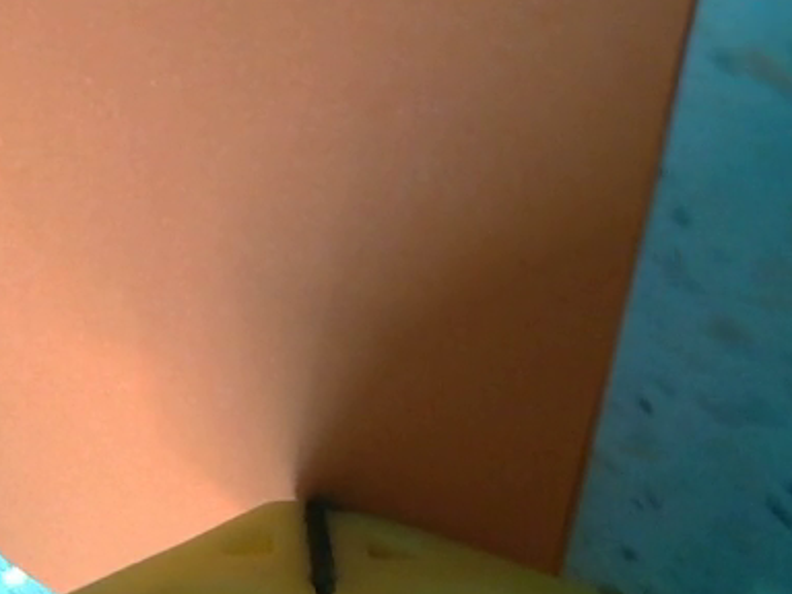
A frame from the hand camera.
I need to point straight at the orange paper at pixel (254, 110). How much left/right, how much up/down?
0.007 meters to the left, 0.052 meters up.
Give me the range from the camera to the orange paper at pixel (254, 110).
0.068 meters.
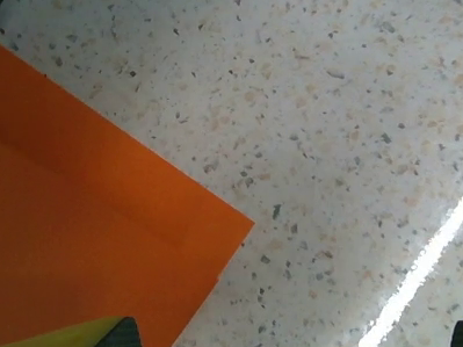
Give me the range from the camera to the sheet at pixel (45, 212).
0.162 meters.
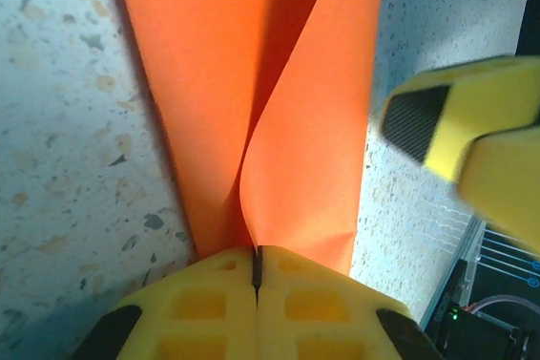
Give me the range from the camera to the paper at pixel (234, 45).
0.077 meters.
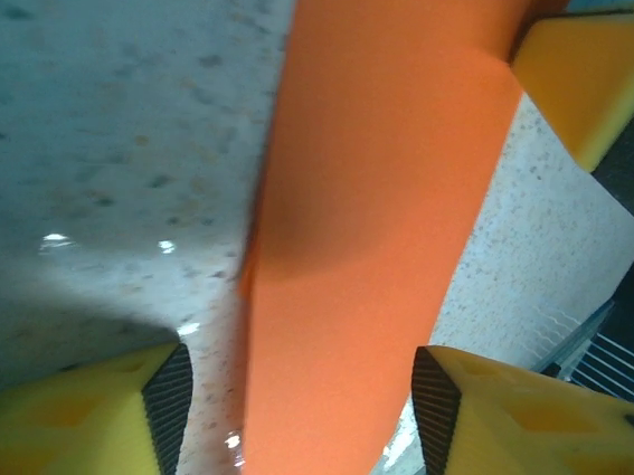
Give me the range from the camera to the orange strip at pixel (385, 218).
0.120 meters.
